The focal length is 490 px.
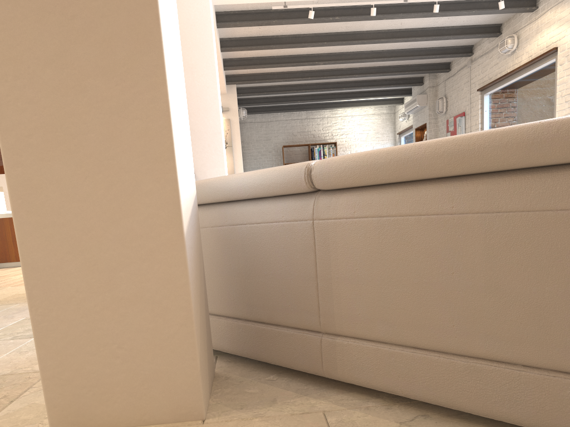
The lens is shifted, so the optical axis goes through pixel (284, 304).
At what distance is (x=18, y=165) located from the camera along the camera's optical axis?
1268 millimetres

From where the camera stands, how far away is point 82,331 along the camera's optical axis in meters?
1.36

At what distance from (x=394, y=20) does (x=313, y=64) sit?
5.28 ft

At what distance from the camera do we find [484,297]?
3.77 ft

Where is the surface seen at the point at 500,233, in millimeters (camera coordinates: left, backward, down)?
(-486, -1097, -159)

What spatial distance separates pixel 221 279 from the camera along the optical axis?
1888mm

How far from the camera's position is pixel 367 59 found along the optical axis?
782 cm

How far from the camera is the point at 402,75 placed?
9451 mm

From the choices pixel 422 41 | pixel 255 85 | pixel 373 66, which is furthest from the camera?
pixel 255 85

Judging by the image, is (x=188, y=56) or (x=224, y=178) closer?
(x=224, y=178)

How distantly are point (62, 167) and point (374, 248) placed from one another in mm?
862

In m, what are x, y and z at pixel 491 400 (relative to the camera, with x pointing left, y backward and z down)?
(-0.50, -1.19, 0.24)

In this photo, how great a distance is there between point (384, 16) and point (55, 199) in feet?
20.0

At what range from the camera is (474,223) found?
1.13 m

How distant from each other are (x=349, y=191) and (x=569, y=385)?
2.47 feet

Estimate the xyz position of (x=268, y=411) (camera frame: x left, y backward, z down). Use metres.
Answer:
(0.05, -1.46, 0.32)

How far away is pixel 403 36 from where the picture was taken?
7.00 m

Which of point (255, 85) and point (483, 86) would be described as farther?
point (255, 85)

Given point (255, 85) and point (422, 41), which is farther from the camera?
point (255, 85)

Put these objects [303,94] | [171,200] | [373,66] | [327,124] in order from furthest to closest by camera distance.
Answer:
[327,124]
[303,94]
[373,66]
[171,200]

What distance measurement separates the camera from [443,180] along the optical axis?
1.20 m

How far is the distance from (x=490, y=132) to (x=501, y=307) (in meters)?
0.39

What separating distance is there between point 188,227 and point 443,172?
0.72 m
